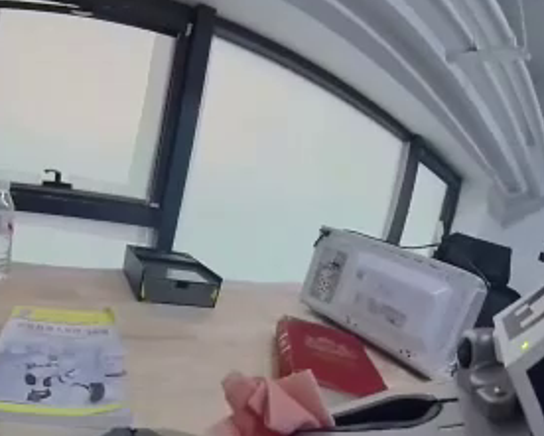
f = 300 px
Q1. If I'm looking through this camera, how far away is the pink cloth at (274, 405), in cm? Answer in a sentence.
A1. The distance from the camera to the pink cloth at (274, 405) is 16.3cm.

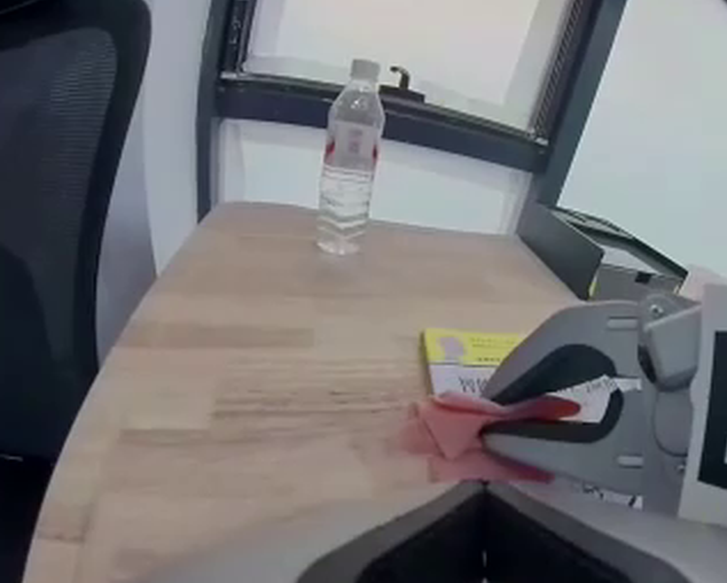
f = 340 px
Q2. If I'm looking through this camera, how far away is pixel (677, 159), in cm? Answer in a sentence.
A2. The distance from the camera to pixel (677, 159) is 88.1cm.

